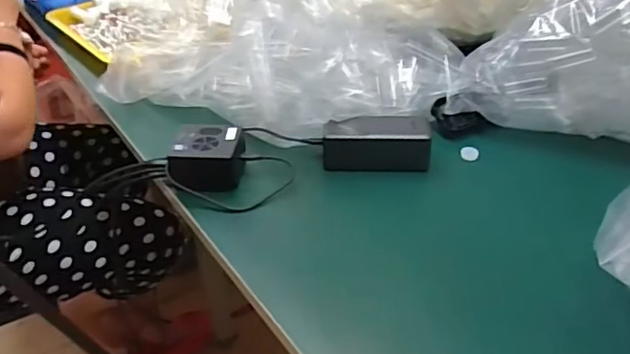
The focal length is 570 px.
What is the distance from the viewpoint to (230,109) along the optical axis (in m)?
0.769

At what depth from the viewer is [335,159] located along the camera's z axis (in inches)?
27.35

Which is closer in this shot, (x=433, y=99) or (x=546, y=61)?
(x=546, y=61)

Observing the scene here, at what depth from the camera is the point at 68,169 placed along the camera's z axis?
1168 mm

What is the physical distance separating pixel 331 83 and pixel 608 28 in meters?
0.339

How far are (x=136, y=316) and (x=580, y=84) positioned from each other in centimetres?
99.3

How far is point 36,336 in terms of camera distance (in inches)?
55.51

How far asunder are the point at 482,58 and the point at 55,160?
2.843 ft

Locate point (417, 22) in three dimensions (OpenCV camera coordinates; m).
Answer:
(0.153, -0.230, 0.843)

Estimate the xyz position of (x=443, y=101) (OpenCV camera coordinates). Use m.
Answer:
(0.170, -0.099, 0.749)

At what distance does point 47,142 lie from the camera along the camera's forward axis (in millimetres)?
1168

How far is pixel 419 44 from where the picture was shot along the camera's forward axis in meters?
0.795

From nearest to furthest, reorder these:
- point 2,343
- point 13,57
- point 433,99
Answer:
point 433,99
point 13,57
point 2,343

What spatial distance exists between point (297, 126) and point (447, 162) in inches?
7.92

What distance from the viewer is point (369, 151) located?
69.1 cm

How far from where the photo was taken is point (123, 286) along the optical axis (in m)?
1.065

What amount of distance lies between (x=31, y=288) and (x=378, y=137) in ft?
2.113

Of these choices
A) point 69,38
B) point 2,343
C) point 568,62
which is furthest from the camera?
point 2,343

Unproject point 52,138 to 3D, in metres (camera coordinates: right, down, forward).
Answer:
(-0.549, -0.081, 1.181)

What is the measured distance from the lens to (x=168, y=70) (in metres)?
0.844

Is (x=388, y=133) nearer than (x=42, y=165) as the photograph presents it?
Yes

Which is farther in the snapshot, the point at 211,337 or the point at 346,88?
the point at 211,337

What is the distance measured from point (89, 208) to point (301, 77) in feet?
1.485
